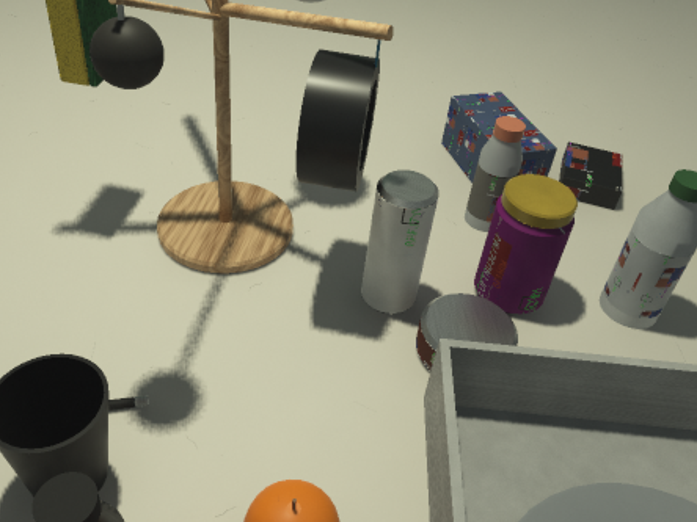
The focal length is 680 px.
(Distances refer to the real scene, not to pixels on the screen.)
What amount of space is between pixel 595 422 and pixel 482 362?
12.0 centimetres

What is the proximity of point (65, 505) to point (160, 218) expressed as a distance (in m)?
0.401

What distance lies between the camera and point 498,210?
24.01 inches

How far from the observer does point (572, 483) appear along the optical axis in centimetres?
53.1

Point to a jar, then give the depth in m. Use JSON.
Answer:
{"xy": [525, 242], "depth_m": 0.597}

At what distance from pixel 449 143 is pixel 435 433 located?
0.446m

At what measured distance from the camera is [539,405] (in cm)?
56.7

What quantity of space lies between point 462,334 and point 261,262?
21.0 cm

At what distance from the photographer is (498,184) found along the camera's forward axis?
2.319 ft

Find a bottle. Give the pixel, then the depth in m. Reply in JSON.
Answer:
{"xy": [495, 171], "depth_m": 0.698}

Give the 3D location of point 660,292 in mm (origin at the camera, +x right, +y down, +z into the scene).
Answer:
(284, 28, 630)

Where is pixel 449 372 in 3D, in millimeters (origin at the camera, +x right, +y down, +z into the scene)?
(74, 81, 506)

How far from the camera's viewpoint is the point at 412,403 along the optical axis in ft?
1.884

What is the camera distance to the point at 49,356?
463 mm

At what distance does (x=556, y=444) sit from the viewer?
55.6 cm

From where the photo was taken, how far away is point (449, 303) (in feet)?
2.017
